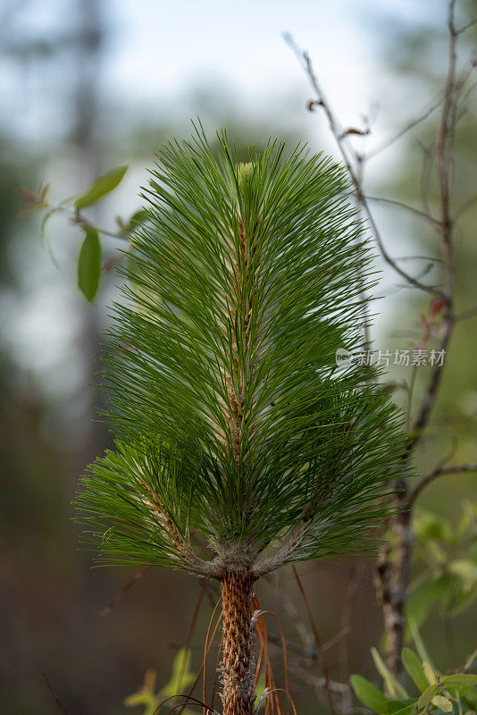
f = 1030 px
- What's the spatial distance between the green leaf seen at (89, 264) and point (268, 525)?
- 35.5 centimetres
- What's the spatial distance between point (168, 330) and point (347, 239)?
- 16.3 centimetres
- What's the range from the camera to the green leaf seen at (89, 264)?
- 103.1 centimetres
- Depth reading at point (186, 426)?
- 80.9 centimetres
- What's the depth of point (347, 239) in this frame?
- 83.7 centimetres
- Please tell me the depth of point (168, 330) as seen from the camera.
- 82.8 centimetres
